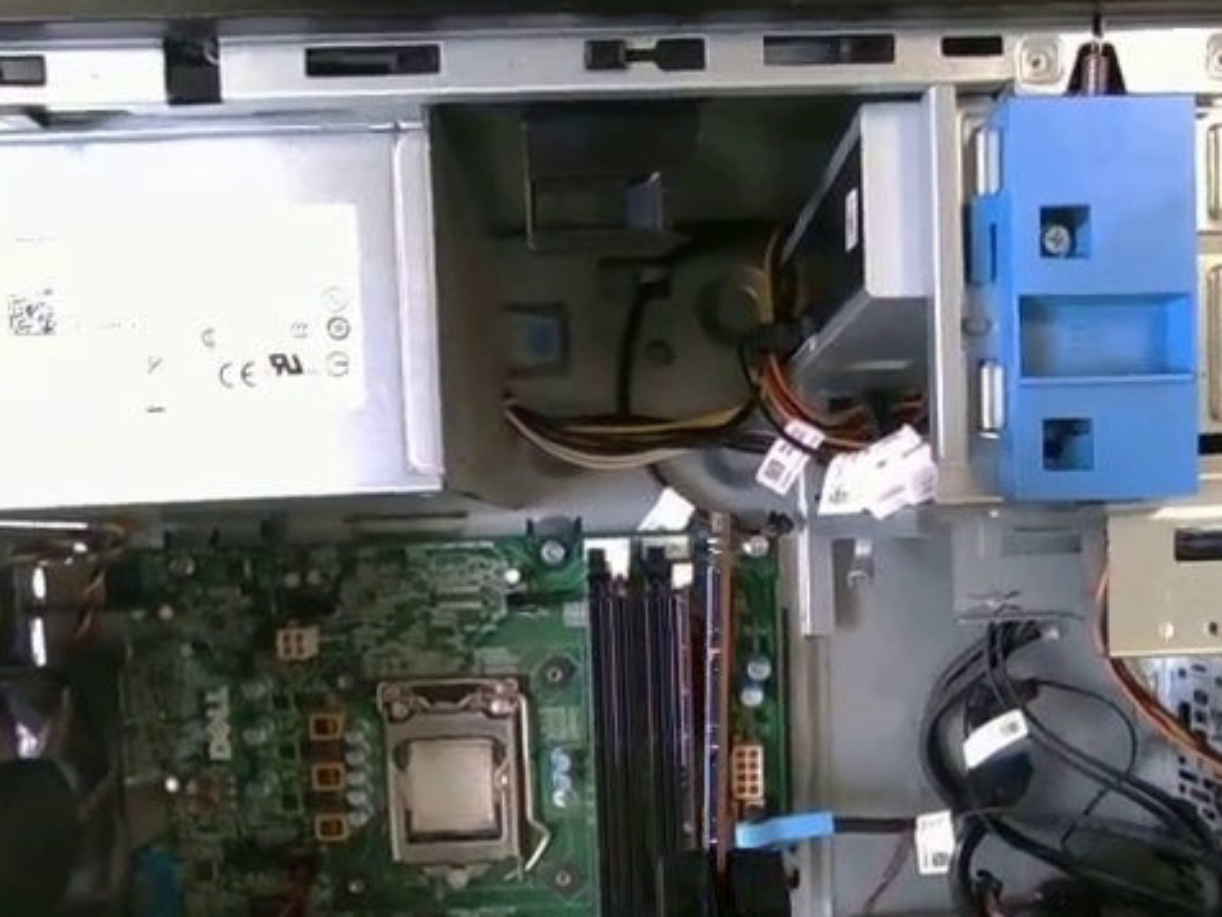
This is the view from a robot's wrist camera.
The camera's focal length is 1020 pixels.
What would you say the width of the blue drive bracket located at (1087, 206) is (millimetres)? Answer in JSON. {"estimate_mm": 44}
